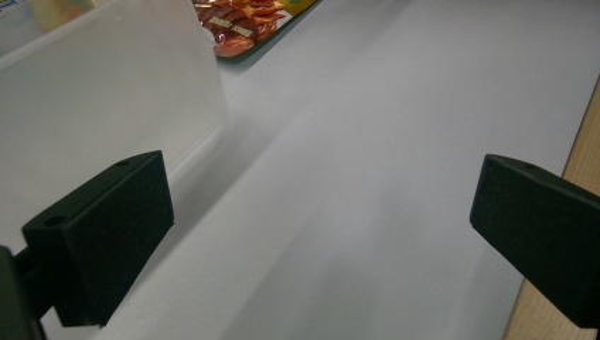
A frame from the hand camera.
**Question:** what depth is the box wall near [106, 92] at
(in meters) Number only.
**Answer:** 0.121

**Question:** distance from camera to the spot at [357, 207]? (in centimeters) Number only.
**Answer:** 15.4

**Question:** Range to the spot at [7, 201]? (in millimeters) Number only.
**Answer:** 111

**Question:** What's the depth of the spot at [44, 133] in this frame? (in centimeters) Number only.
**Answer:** 10.9

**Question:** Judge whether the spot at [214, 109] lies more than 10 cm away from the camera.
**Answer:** yes

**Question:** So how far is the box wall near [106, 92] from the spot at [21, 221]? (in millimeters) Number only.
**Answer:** 57

